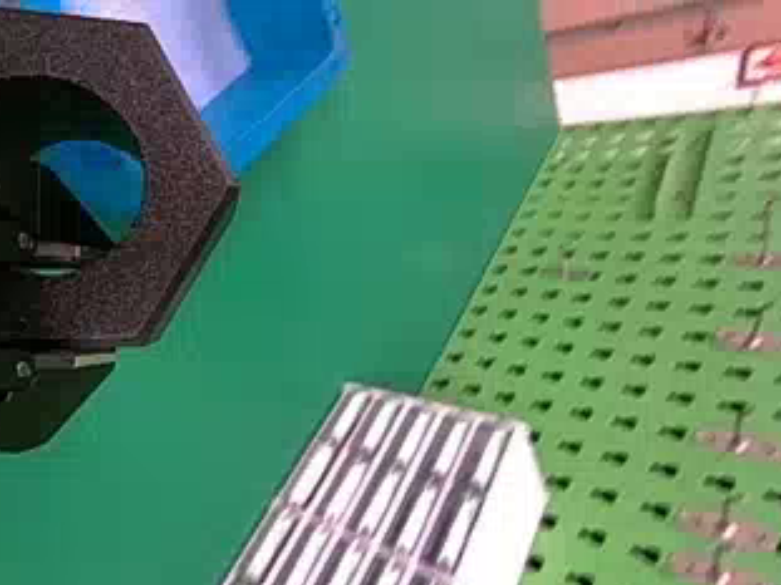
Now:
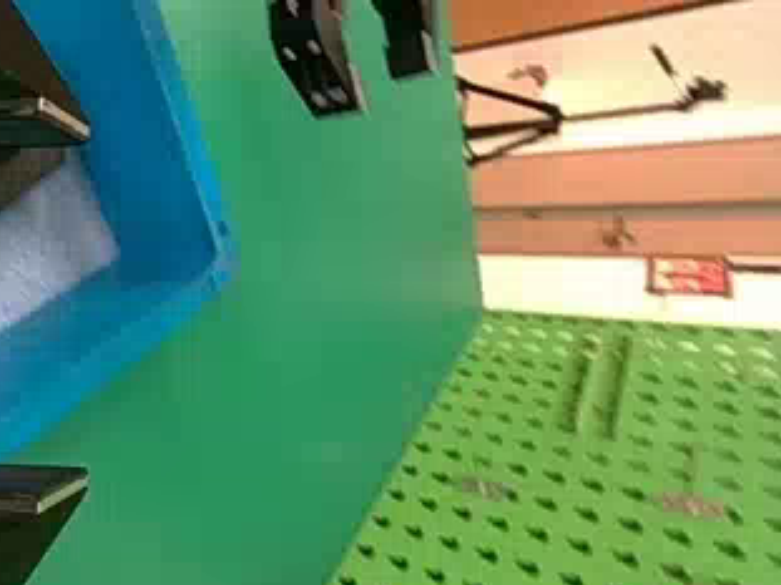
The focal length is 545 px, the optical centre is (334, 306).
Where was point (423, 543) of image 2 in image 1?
[517, 321]
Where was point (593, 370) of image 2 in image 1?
[673, 162]
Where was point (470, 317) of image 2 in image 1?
[547, 136]
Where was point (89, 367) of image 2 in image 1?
[264, 125]
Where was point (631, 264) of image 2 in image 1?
[723, 61]
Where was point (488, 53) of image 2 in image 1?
out of view
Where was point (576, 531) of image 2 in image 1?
[655, 294]
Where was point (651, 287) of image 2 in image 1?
[743, 79]
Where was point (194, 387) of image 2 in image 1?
[318, 181]
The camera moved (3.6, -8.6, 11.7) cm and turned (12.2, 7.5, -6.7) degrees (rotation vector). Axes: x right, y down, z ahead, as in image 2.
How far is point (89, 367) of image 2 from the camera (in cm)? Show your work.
Match in image 1: (264, 125)
Lens distortion: small
With the camera's turn undone = (264, 125) rotated by (-12.2, -7.5, 6.7) degrees = (210, 234)
Parallax in y = 234 - 367 = -133 px
Pixels from centre = 234 - 306 = -72 px
Depth = (focal length * move down - pixels from centre * move ahead) / parallax = (545 * (-8.6) - (-72) * 11.7) / (-133) = (-4687 - (-842.4)) / (-133) = -3844.6 / (-133) = 28.9 cm
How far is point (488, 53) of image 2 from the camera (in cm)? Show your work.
Match in image 1: out of view, so can't triangulate
Depth by eye: about 249.0 cm
